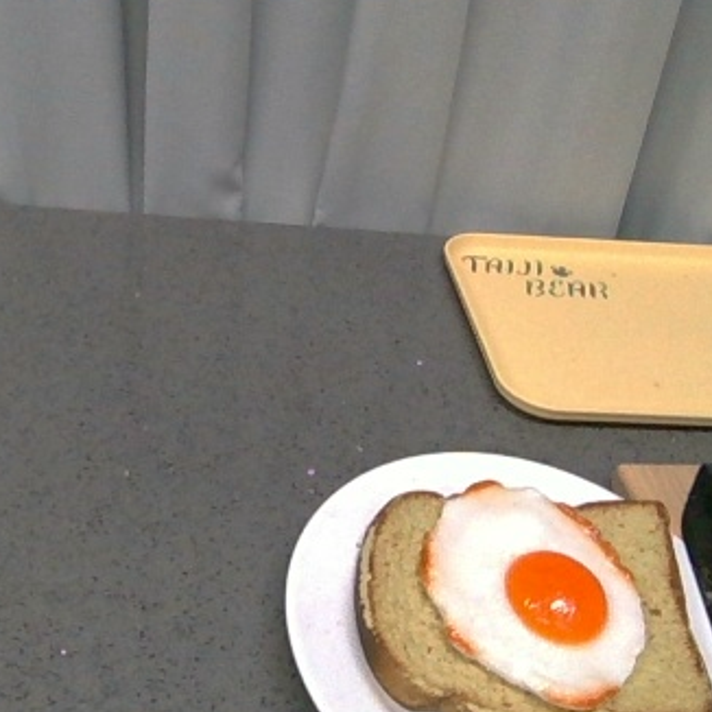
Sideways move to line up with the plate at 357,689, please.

4.0 cm to the right

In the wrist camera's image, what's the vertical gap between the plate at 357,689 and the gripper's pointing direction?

23.2 cm down

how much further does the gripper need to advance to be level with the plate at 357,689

15.1 cm

